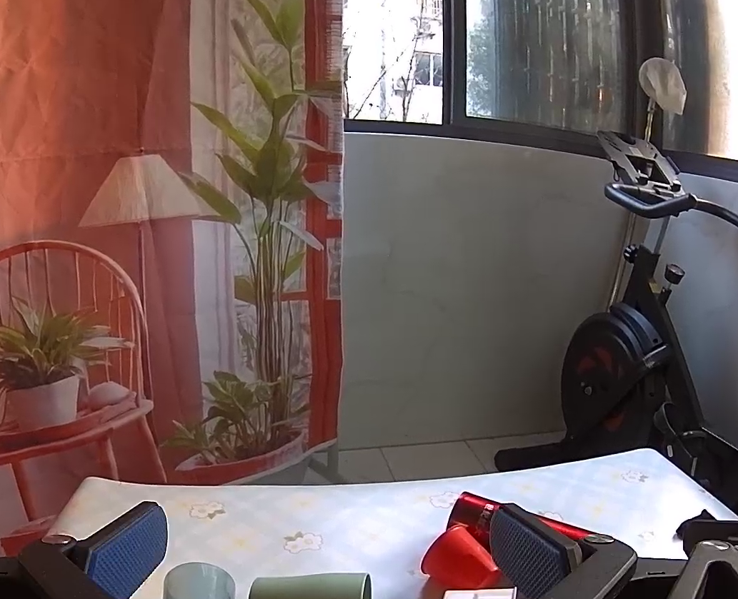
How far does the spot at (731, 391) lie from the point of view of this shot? 121.4 centimeters
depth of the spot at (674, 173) 128.8 centimeters
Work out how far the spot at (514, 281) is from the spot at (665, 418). 76.1 centimeters
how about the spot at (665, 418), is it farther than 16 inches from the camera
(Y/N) Y
